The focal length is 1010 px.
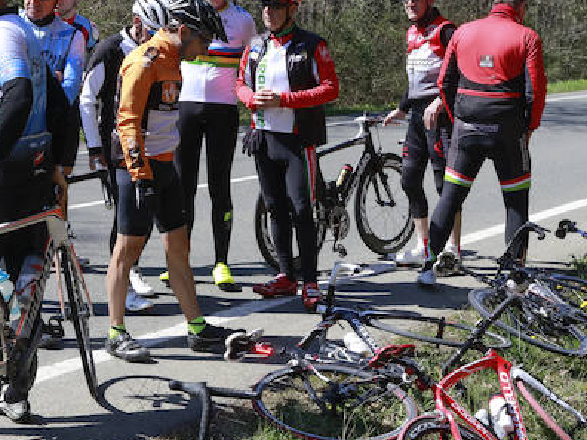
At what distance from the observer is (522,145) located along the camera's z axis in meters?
6.32

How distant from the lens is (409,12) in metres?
7.05

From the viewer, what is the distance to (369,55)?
21366 mm

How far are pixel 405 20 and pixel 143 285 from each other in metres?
17.5

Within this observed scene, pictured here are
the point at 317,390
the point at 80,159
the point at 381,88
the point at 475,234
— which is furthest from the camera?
the point at 381,88

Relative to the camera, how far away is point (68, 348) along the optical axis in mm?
5634

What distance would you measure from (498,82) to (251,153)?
5.34ft

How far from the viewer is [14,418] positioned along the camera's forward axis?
454cm

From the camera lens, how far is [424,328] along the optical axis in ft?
19.0

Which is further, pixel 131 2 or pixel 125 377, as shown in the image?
pixel 131 2

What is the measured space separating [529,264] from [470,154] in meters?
1.38

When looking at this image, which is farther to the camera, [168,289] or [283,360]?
[168,289]

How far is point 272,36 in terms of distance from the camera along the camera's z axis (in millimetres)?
6253

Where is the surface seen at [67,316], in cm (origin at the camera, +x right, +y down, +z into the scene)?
(-113, 49, 524)

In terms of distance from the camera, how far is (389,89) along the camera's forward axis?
2154 cm

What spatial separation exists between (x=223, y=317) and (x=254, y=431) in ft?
5.74

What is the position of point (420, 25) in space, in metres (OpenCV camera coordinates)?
(0.89, -1.36, 7.01)

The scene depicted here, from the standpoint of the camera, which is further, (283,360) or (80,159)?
(80,159)

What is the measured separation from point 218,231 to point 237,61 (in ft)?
3.85

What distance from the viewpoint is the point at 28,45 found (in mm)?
4318

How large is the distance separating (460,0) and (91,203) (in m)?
19.3

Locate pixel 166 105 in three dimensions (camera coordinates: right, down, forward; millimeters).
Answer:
(-666, -606, 5436)

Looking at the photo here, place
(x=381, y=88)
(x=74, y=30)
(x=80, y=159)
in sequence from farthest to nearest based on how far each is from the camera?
(x=381, y=88), (x=80, y=159), (x=74, y=30)
